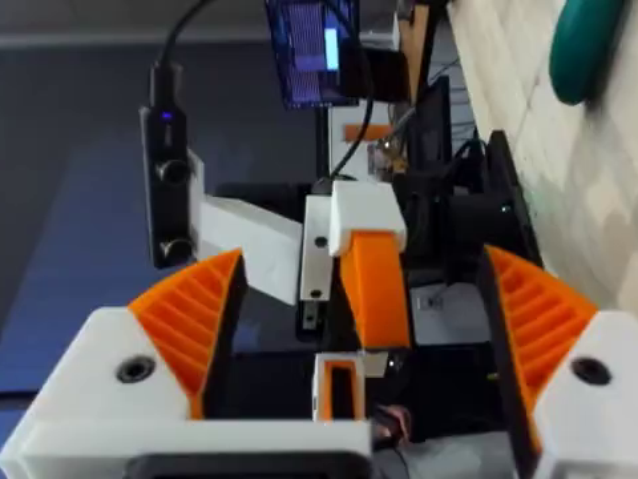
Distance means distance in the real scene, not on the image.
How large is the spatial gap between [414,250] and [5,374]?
2.095 meters

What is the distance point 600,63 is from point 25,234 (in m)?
2.232

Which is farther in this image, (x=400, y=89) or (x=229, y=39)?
(x=229, y=39)

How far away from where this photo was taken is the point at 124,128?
212.9 cm

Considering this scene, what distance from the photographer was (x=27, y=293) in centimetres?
202.2

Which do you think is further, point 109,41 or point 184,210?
point 109,41

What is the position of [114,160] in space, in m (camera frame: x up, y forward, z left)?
(0.334, 2.102, 0.854)

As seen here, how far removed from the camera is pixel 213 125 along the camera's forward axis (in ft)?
7.149

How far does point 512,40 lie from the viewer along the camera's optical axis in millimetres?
460

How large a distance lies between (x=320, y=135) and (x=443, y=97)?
1.437 m

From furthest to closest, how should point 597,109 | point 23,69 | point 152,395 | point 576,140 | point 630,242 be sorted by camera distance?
point 23,69 → point 576,140 → point 597,109 → point 630,242 → point 152,395

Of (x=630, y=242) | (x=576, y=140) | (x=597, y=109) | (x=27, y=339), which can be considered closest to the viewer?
(x=630, y=242)

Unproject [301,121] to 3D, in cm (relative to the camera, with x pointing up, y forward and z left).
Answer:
(52.3, 216.2, 7.7)

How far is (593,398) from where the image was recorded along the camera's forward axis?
104 mm

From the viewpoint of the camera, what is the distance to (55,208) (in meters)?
2.072

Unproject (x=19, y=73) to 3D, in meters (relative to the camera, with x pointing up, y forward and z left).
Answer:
(0.721, 2.191, 1.298)

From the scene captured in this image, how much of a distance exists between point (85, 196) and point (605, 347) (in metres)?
2.225

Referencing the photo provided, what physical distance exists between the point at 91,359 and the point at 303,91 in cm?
181.4

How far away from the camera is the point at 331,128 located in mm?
2128

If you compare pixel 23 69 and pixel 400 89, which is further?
pixel 23 69

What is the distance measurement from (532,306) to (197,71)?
7.591ft

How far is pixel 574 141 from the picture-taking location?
0.342 metres

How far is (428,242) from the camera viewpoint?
42.9 centimetres
